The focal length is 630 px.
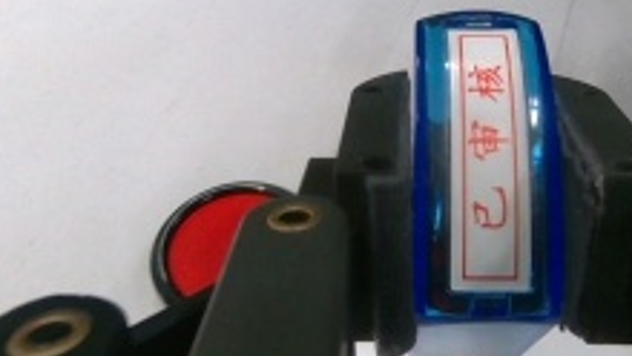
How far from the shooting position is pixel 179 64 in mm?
348

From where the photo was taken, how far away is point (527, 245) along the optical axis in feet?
0.303

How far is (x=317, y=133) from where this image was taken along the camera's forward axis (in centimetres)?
31.4

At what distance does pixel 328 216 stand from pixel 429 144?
2.5 cm

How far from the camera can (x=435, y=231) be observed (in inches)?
3.73

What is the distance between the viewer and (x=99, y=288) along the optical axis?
0.266 m

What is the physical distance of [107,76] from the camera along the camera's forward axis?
13.55 inches

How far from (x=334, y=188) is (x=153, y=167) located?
0.228 meters

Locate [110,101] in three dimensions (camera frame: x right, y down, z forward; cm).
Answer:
(-9.9, -3.8, 33.2)

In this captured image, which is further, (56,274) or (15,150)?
(15,150)

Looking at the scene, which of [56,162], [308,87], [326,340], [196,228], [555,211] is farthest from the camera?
[308,87]

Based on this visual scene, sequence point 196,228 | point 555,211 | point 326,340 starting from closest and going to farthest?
point 326,340, point 555,211, point 196,228

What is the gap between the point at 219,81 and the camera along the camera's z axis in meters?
0.339

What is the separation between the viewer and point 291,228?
3.15 inches

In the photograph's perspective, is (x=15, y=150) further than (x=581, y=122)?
Yes

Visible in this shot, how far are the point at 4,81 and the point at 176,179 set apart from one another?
11.2cm

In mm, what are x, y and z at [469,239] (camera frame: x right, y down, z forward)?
(24, 10, 94)

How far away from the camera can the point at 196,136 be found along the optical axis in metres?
0.315

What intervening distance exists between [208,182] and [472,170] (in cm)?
21.5

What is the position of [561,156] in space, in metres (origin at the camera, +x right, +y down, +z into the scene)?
(0.039, -0.003, 0.094)

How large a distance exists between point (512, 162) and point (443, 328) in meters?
0.028

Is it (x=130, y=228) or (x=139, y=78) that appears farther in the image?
(x=139, y=78)

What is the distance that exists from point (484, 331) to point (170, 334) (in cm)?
4.8
